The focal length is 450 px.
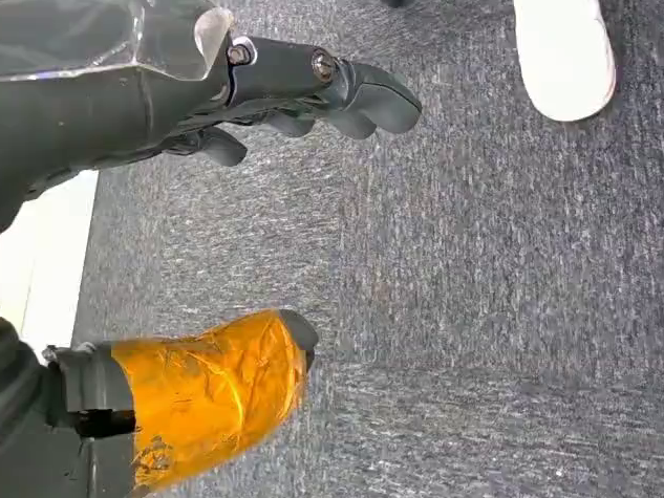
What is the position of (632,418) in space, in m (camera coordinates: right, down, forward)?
(0.285, 0.163, 0.442)

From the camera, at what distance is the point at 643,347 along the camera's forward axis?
0.45 metres

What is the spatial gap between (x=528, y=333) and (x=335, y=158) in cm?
38.9

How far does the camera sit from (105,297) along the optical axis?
3.488 ft

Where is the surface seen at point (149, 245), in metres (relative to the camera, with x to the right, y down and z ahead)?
(-0.414, -0.007, 0.990)

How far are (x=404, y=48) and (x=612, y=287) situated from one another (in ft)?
1.47

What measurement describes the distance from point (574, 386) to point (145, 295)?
2.712 ft

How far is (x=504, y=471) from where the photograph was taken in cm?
49.3

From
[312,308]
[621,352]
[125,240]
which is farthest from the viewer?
[125,240]

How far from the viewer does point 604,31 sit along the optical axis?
501 mm

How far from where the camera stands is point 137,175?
3.558 feet

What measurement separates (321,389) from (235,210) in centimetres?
37.7

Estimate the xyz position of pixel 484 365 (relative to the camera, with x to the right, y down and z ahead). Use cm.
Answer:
(17.5, 13.5, 52.9)

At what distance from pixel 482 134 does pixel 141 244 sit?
77.2 centimetres

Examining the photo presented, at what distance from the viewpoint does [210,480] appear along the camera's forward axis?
2.493ft

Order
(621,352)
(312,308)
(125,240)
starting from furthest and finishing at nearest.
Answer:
(125,240), (312,308), (621,352)

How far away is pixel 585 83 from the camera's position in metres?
0.51

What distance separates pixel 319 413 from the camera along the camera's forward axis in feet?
2.11

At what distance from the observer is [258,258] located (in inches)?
30.69

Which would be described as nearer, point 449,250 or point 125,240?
point 449,250

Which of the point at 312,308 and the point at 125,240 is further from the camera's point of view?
the point at 125,240

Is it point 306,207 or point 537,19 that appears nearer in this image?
point 537,19

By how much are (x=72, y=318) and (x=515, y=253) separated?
44.24 inches
